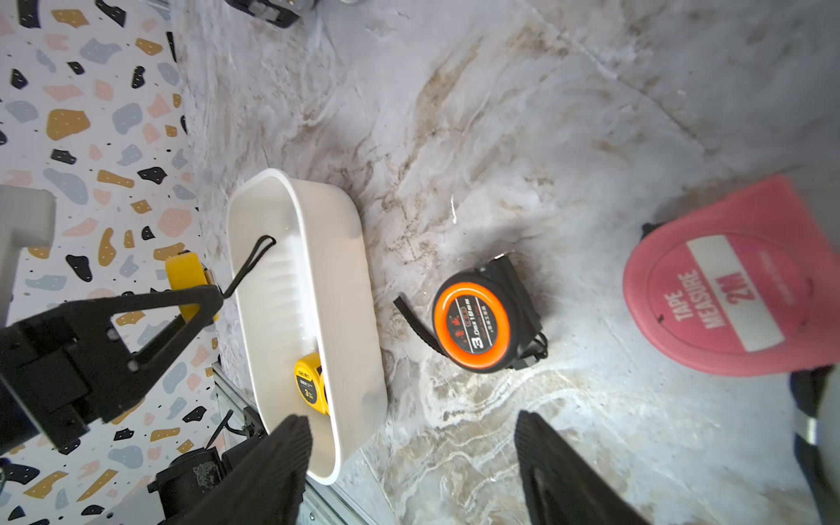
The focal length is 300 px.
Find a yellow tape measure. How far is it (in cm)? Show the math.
Pixel: (307, 369)
Opposite edges: (306, 356), (314, 409)
Size in the image = √((314 - 306)² + (409 - 356)²) = 54 px
Actual size ≈ 5.5 cm
Distance from the camera = focal length × actual size / size in the image = 300 × 5.5 / 54 = 30.6 cm
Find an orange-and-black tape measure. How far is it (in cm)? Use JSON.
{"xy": [485, 320], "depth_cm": 15.6}
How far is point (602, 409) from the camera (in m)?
0.156
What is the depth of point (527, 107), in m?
0.161
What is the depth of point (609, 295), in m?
0.147
